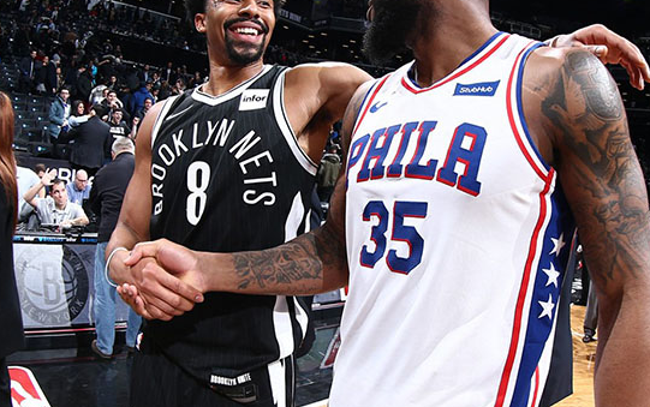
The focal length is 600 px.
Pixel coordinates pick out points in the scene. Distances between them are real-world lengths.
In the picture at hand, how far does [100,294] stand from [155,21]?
2539cm

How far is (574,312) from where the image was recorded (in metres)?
9.38

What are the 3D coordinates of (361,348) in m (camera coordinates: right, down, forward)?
(0.08, 0.30, 1.24)

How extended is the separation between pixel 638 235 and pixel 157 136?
157 centimetres

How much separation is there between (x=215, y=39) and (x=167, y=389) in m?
1.18

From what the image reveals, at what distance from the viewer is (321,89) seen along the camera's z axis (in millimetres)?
2036

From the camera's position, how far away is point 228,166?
6.18 feet

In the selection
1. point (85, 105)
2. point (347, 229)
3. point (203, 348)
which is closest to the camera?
point (347, 229)

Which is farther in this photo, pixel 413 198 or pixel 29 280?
pixel 29 280

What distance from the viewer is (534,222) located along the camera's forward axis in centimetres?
108

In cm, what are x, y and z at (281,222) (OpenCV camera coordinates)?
(-13, 6, 188)

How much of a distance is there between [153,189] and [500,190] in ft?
4.29

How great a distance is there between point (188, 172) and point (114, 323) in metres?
3.71

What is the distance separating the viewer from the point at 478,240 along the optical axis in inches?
42.9

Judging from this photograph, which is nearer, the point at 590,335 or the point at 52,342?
the point at 52,342

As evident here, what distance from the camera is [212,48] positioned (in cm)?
220

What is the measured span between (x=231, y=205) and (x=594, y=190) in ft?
3.68

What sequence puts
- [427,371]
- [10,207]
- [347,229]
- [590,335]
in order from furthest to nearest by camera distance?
[590,335] → [10,207] → [347,229] → [427,371]

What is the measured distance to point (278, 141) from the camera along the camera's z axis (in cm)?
190

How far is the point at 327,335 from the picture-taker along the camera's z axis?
21.1ft

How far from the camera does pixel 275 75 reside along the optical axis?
6.81 feet

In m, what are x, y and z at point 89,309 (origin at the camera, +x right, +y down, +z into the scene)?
(-2.10, 0.94, 5.58)
